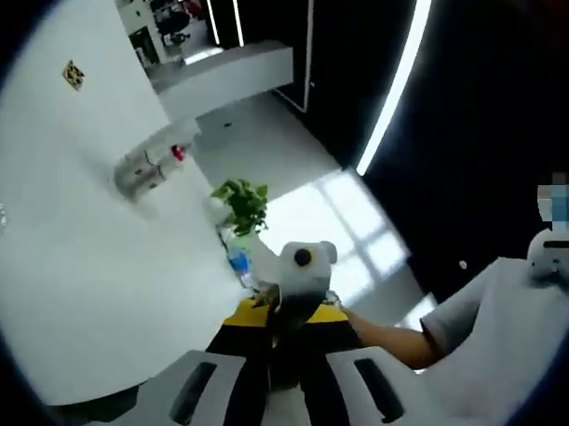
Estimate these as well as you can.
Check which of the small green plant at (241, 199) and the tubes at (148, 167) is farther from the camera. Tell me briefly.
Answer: The small green plant is deeper.
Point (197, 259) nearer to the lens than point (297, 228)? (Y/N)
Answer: Y
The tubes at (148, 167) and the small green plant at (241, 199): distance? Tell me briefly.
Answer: My estimate is 0.82 metres.
